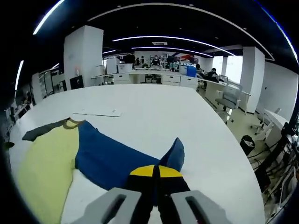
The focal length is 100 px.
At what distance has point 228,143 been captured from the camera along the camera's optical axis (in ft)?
0.803

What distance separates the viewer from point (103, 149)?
21.8cm

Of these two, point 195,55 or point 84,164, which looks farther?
point 195,55

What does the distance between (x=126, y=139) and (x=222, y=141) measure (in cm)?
29.4

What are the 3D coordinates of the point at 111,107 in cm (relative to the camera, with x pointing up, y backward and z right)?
(5.5, -43.4, -20.8)

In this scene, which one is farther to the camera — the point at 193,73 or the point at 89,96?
the point at 193,73

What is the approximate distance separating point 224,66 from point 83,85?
6.453m

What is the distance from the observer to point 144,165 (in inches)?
7.58

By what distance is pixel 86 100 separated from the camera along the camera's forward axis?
0.526 metres

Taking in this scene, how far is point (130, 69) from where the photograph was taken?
2.183m

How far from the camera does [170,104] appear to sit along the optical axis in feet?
1.555

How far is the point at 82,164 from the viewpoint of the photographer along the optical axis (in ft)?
0.540

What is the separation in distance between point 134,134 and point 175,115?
7.14 inches

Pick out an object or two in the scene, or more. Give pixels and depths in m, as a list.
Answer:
- blue sleeve [112, 158]: 0.200 m
- flat white template sheet [98, 112]: 0.386 m

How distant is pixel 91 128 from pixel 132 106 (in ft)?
0.696

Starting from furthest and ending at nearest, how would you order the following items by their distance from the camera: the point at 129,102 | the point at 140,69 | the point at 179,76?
the point at 140,69
the point at 179,76
the point at 129,102

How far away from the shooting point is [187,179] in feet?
0.535

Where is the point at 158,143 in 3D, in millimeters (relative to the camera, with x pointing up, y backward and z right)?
(-64, -253, 9)
